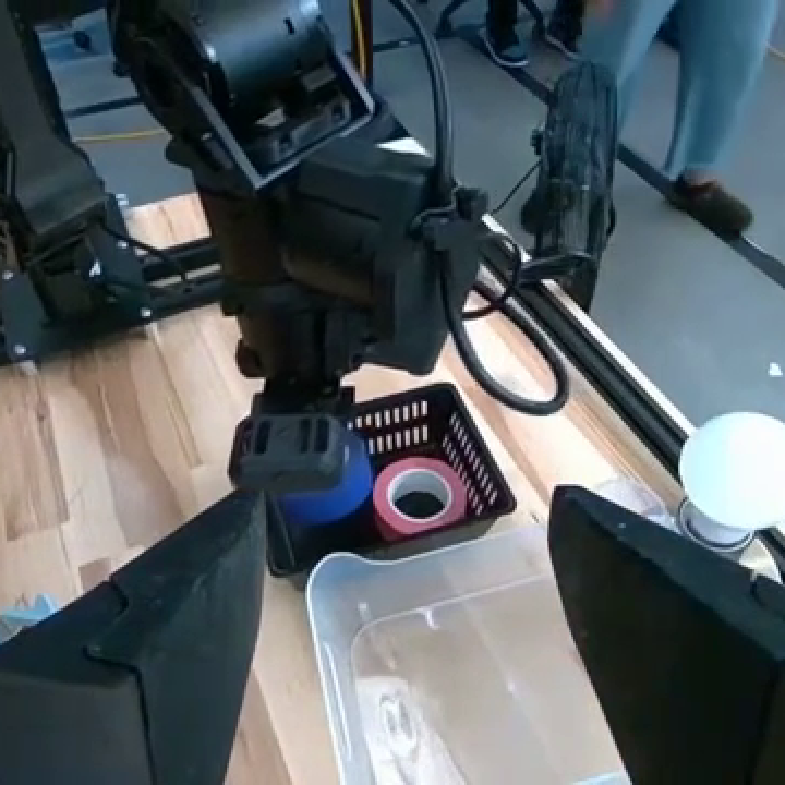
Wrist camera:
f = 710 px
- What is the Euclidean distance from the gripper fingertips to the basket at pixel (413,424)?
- 40.4 cm
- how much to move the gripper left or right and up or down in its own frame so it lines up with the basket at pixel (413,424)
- right: 3.1 cm, down: 14.7 cm
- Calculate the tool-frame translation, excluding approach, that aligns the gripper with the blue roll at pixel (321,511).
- left: 3.1 cm, down: 16.7 cm
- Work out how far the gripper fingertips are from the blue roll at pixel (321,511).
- 33.2 cm
